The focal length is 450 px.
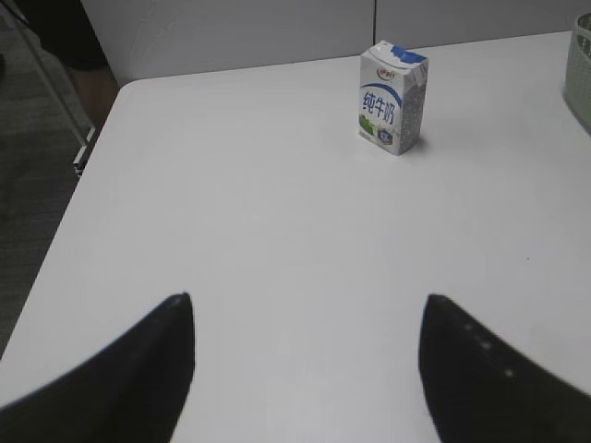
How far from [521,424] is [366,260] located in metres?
0.345

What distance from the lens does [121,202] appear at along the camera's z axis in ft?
1.624

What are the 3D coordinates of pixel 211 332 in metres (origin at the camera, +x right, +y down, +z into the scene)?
(-0.070, 0.105, 0.377)

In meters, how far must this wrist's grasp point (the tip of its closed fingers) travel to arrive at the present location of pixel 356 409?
0.237

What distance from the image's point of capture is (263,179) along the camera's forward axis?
0.501 m

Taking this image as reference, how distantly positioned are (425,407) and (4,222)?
150.6 centimetres

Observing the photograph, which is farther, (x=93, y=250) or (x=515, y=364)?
(x=93, y=250)

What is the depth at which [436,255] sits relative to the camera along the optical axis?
0.411m

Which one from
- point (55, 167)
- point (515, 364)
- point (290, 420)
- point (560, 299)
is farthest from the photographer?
point (55, 167)

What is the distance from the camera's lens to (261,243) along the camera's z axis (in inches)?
17.27

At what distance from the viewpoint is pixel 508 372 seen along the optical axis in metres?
0.082

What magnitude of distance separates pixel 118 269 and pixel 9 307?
999 millimetres

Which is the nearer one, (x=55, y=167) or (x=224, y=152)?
(x=224, y=152)

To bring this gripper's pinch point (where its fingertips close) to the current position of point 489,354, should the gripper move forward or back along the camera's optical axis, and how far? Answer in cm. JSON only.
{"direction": "back", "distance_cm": 3.3}

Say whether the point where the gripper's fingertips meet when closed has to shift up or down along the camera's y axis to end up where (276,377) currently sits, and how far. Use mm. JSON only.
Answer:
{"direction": "down", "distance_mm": 98}

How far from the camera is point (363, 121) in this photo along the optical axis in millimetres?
525

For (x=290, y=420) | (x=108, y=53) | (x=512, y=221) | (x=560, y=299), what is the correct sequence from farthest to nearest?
(x=108, y=53), (x=512, y=221), (x=560, y=299), (x=290, y=420)

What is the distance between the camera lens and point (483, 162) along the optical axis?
48.9 cm

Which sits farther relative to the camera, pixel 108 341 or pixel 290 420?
pixel 108 341

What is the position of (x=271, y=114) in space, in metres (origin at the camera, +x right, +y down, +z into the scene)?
(-0.030, -0.118, 0.583)

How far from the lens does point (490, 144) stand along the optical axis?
0.508 m

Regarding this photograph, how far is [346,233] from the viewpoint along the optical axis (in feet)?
1.435

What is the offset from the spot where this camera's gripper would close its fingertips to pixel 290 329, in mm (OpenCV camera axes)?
(-6, 69, 252)

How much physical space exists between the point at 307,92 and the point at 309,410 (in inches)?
16.24

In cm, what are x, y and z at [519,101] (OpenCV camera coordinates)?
(27.2, -12.7, 55.7)

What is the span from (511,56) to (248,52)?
14.29 inches

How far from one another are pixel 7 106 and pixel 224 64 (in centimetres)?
168.8
